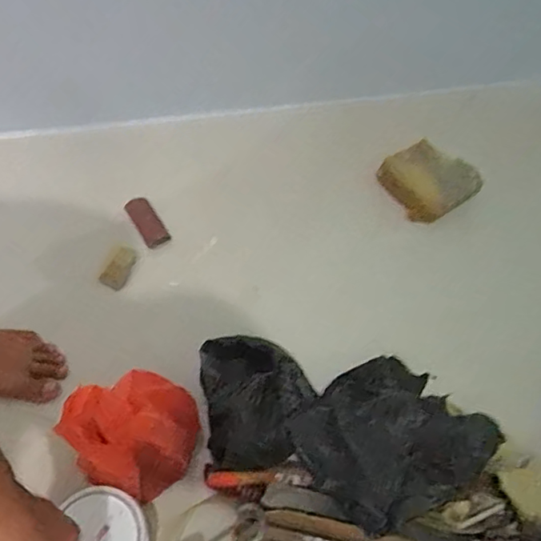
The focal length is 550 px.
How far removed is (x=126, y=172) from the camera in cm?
105.7

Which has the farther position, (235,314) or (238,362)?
(235,314)

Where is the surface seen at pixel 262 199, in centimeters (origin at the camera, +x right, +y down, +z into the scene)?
(-1.5, -13.7, 105.3)

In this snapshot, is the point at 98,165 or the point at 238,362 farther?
the point at 98,165

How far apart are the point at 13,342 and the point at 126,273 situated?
0.209 meters

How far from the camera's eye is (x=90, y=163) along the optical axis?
41.81 inches

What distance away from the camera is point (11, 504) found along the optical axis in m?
0.393

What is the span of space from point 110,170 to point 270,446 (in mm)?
639

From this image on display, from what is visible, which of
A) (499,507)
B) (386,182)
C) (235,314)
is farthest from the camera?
(386,182)

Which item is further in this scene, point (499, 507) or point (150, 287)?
point (150, 287)

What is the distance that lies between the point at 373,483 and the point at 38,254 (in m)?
0.772

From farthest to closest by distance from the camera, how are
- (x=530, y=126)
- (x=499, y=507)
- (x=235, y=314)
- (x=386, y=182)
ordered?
(x=386, y=182)
(x=235, y=314)
(x=530, y=126)
(x=499, y=507)

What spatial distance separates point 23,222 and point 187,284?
367mm

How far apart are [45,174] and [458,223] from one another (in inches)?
32.18

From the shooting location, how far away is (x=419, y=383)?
2.565 ft

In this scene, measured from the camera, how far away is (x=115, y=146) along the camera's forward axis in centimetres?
106.0

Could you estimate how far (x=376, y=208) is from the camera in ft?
3.525

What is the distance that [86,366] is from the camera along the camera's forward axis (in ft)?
3.399

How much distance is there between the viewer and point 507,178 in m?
0.998

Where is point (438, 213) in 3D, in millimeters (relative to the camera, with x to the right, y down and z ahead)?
(328, -112, 1069)

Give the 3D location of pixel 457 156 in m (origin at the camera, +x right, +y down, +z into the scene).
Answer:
(0.348, -0.212, 1.016)

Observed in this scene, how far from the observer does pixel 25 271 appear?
3.503 feet

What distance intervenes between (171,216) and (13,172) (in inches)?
13.41
